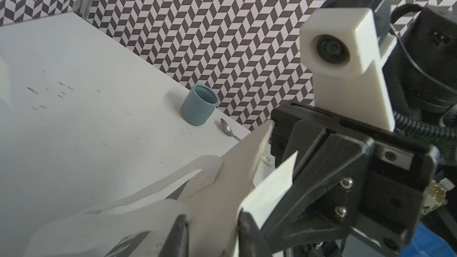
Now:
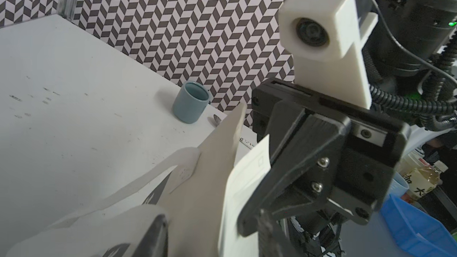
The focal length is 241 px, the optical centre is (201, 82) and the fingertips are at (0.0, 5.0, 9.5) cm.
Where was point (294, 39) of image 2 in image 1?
[314, 56]
